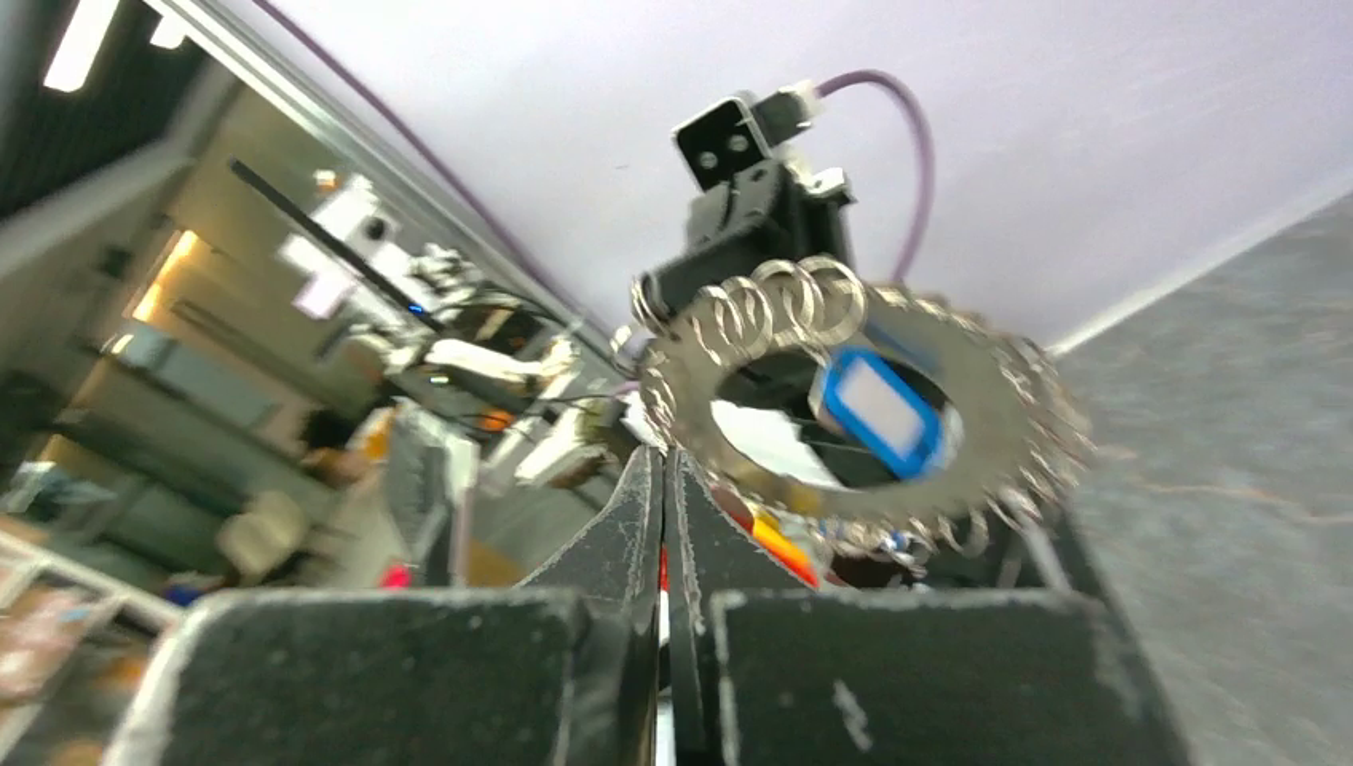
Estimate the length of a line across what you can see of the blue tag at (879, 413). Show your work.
Physical size ~ 2.1 cm
Opposite edges: (857, 439), (906, 384)
Size in pixels = sqrt((906 - 857)**2 + (439 - 384)**2) = 74 px
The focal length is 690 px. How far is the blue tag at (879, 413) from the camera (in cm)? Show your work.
Depth = focal length * physical size / size in pixels = 690 * 2.1 / 74 = 19.6 cm
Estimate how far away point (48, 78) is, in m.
3.272
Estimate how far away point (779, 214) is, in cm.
29.3
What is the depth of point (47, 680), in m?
2.571
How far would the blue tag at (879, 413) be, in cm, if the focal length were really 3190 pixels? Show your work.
Depth = focal length * physical size / size in pixels = 3190 * 2.1 / 74 = 90.5 cm
